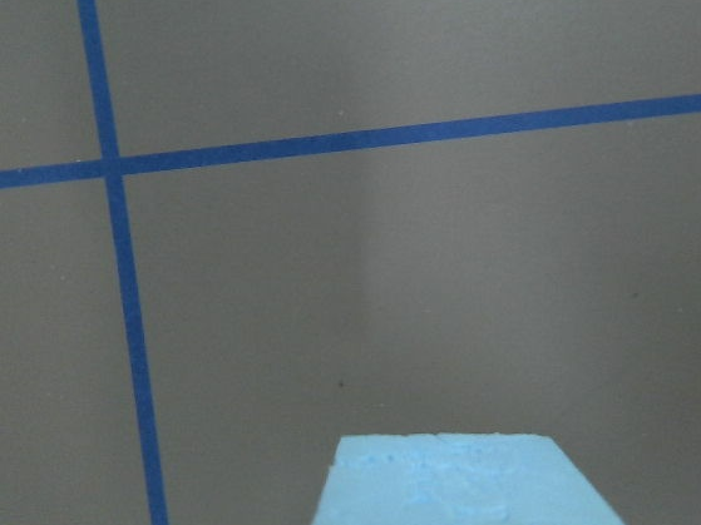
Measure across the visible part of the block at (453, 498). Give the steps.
True size ≈ 5.6 cm
Endpoints: (320, 498), (602, 498)
Size in the image = 602 - 320 = 282 px
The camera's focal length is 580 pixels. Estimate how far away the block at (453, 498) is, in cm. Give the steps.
Depth = focal length * true size / size in the image = 580 * 5.6 / 282 = 11.5 cm
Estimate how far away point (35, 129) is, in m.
0.322
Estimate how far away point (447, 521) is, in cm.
10.6
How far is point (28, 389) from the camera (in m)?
0.330
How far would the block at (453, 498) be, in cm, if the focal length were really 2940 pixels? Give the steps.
Depth = focal length * true size / size in the image = 2940 * 5.6 / 282 = 58.4 cm
